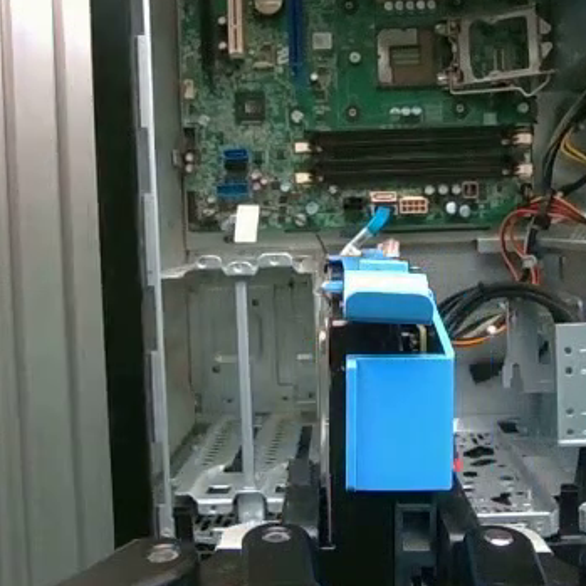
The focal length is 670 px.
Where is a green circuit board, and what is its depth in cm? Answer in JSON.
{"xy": [326, 20], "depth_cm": 45.9}
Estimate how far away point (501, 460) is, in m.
0.41
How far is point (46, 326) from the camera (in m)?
0.49
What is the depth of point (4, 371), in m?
0.49
